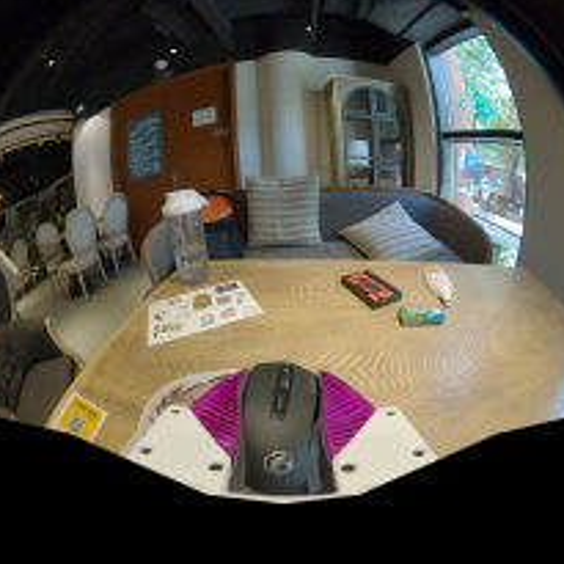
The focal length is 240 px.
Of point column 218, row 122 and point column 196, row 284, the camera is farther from point column 218, row 122.
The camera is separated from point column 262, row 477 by 0.09 m.
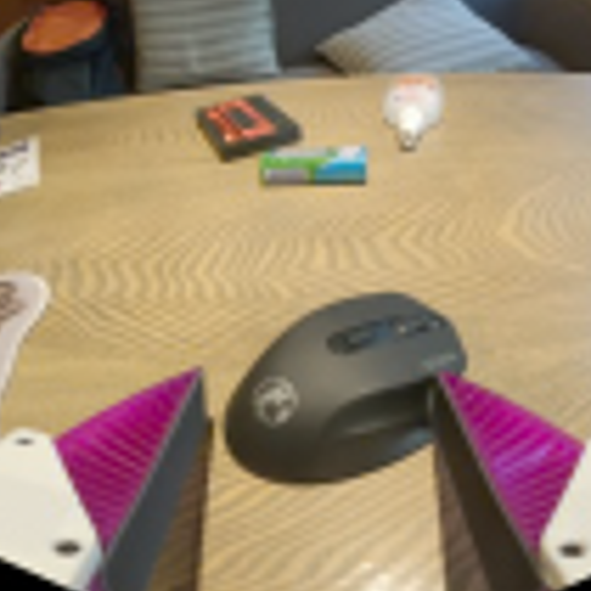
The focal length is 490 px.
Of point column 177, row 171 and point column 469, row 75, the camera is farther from point column 469, row 75.
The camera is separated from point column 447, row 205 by 0.35 m.
